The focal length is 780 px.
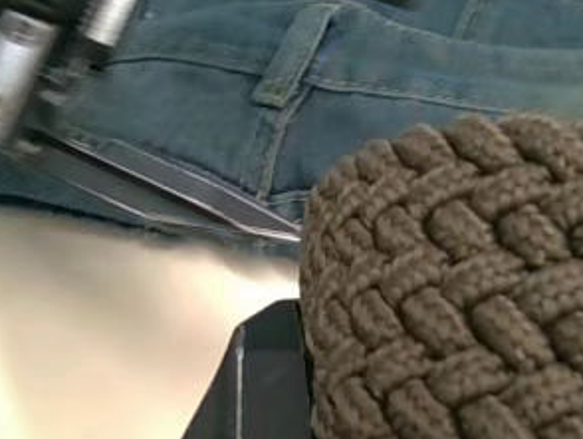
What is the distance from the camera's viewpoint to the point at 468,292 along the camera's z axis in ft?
0.206

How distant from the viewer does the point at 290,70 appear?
11.81 inches

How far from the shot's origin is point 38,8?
178 mm

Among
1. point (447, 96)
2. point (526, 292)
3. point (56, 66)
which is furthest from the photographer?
point (447, 96)

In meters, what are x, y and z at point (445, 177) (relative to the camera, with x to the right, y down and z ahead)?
(0.013, -0.004, 0.068)

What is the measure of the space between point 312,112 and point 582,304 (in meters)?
0.235

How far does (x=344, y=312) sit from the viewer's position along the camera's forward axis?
0.223ft

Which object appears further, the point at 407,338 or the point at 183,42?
the point at 183,42

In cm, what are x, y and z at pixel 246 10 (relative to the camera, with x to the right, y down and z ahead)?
(-1.8, -8.4, 32.3)

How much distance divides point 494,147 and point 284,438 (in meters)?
0.031

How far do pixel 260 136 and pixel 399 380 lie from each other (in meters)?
0.227

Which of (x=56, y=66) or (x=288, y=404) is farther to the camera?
(x=56, y=66)

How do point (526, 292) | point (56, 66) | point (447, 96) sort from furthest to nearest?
point (447, 96) → point (56, 66) → point (526, 292)

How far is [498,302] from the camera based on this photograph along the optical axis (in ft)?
0.203

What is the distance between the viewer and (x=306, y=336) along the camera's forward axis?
0.073 meters

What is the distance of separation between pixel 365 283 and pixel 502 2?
0.942 feet

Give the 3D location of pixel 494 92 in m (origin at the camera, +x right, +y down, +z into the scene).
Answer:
(0.076, -0.047, 0.295)

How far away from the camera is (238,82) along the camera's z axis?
301 mm

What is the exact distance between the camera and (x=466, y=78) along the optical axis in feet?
0.983

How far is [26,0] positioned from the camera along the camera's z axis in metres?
0.177

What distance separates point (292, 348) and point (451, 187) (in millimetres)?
21

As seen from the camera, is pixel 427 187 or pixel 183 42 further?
pixel 183 42
